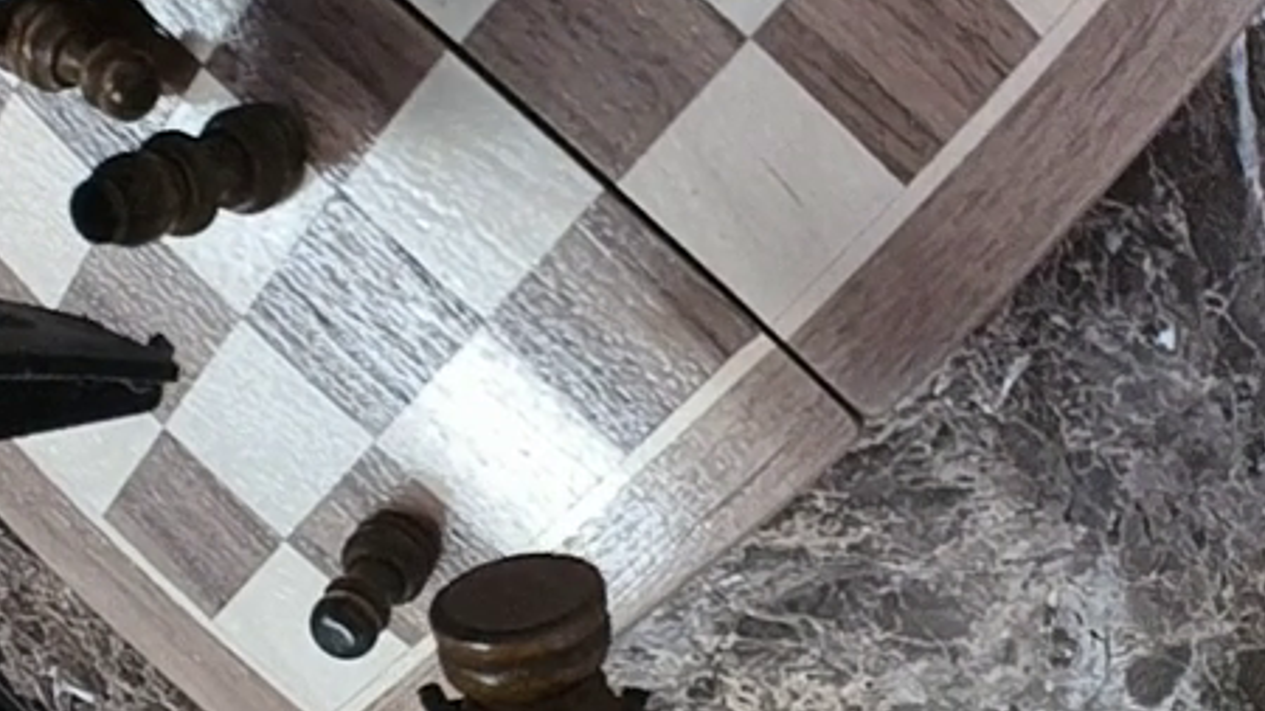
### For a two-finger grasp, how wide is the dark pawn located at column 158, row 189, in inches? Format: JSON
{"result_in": 0.5}

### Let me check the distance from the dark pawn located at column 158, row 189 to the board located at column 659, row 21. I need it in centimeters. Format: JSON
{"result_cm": 7.1}

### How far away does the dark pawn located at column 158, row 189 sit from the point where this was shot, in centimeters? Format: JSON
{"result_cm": 11.6}

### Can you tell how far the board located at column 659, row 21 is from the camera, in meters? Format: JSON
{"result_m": 0.131}

